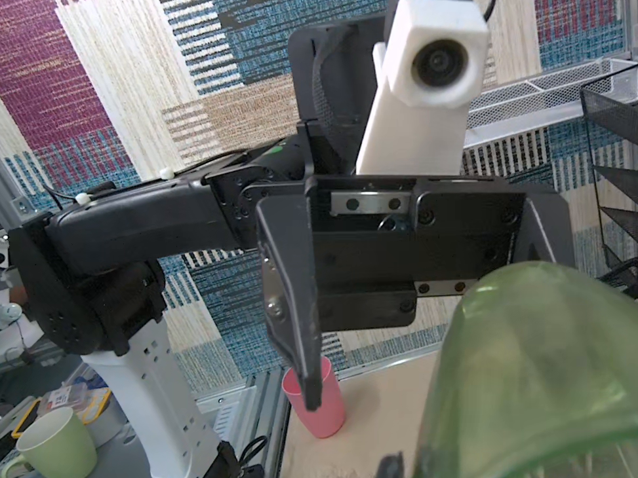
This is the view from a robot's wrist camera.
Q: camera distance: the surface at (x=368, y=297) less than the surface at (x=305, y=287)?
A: no
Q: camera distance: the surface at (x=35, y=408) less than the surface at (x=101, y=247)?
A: no
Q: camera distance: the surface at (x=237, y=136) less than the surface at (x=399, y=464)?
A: no
